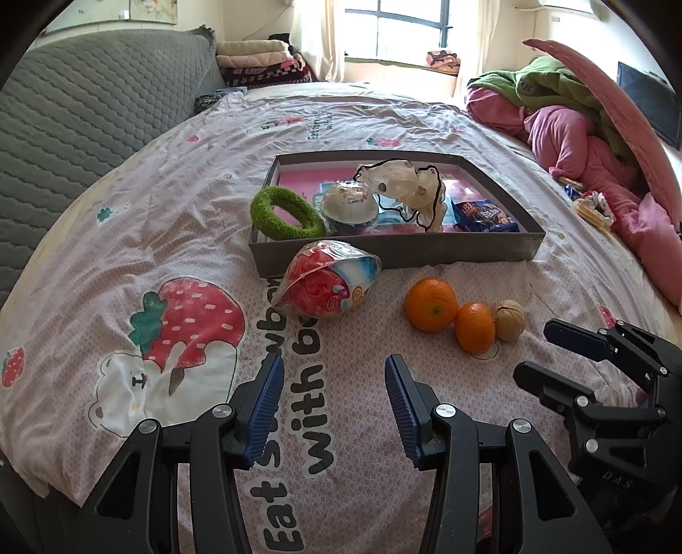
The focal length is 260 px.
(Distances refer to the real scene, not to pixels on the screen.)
Between pixel (366, 466) and pixel (553, 370), the distance is one hundred sixty-seven millimetres.
In this image, the depth of pixel (324, 90) is roughly one thousand twelve millimetres.
Pixel (459, 231) is at a depth of two hundred fifty-seven millimetres.
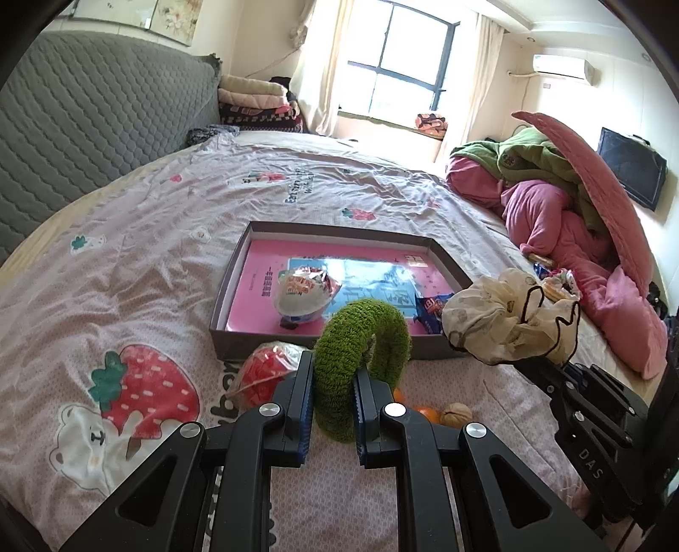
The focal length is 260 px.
Between pixel (459, 210) and pixel (131, 297), the distance is seven hundred sixty-six millimetres.
In this image, the depth of pixel (240, 306) is roughly two hundred fifty-eight millimetres.
Pixel (412, 133) is at a depth of two thousand five hundred ten millimetres.
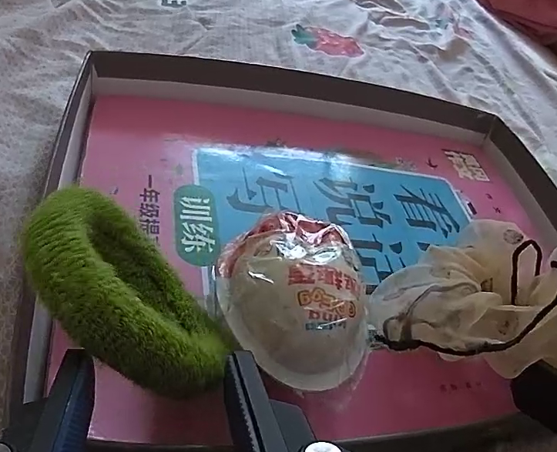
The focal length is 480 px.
Between pixel (444, 175) and pixel (75, 430), the distance is two hundred seventy-eight millimetres.
In this image, the depth of pixel (355, 200) is roughly two hundred fifty-five millimetres.
Pixel (237, 309) is at a depth of one hundred thirty-seven millimetres.
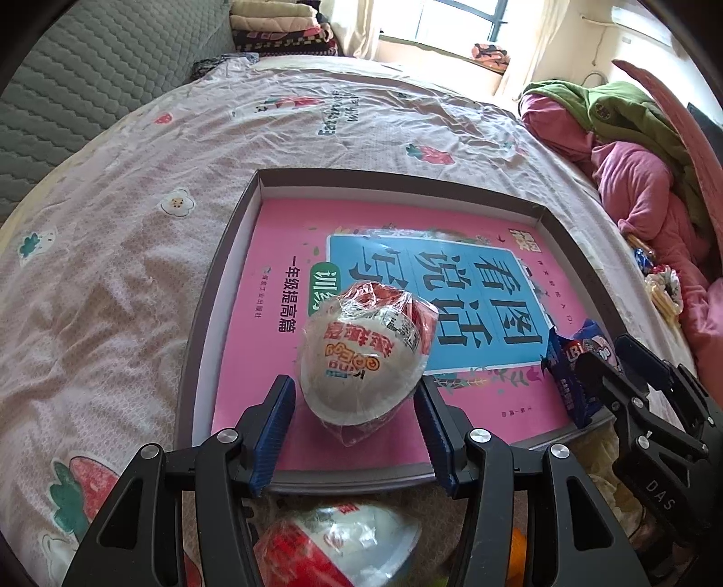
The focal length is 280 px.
Between pixel (346, 354) and pixel (468, 352), the distance is ninety-four millimetres.
In this image, the depth of pixel (346, 354) is roughly ninety-five millimetres.
Pixel (499, 132) is at a depth of four hundred sixty-nine millimetres.
